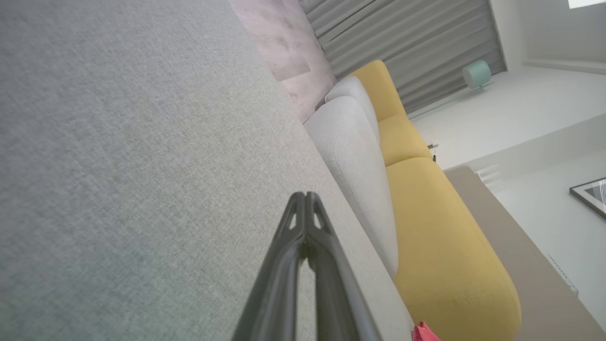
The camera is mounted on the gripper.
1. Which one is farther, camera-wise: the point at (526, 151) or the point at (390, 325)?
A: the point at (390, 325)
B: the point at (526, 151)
B
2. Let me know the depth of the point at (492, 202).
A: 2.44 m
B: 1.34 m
B
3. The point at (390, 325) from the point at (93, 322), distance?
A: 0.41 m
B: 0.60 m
A
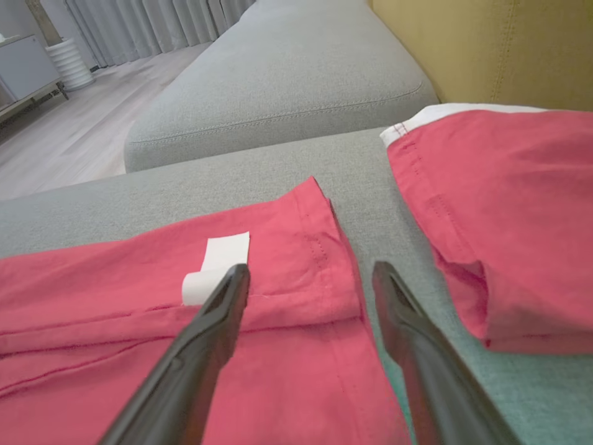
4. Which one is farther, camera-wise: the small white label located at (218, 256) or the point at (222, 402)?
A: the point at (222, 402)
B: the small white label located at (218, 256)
B
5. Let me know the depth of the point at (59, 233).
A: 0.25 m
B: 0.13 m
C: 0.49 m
A
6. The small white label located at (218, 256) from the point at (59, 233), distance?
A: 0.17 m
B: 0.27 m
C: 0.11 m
A
